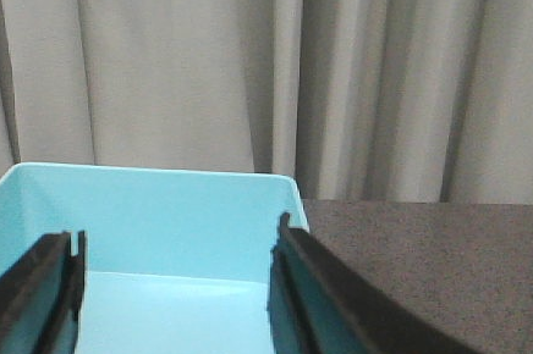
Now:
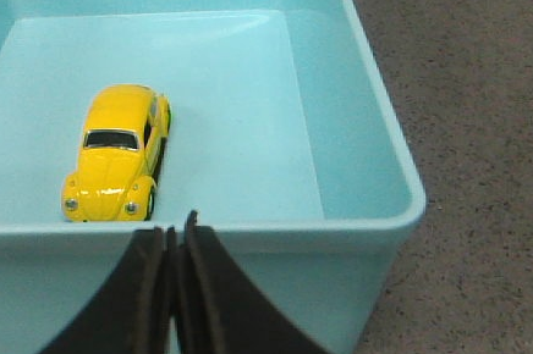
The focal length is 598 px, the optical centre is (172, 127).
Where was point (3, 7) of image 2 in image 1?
hidden
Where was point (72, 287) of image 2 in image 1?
out of view
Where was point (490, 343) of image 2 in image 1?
out of view
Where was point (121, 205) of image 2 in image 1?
out of view
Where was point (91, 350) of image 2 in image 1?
on the gripper
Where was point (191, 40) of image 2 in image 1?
[186, 306]
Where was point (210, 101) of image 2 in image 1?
out of view
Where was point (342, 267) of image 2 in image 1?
out of view
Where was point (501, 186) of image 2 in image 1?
out of view
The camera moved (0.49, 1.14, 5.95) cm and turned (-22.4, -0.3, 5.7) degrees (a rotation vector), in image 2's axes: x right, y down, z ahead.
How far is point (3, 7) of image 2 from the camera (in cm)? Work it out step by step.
In image 1: hidden, so can't triangulate
Depth by eye ≈ 46.5 cm
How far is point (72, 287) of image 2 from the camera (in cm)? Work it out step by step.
In image 1: out of view, so can't triangulate
Depth by eye ≈ 21.0 cm
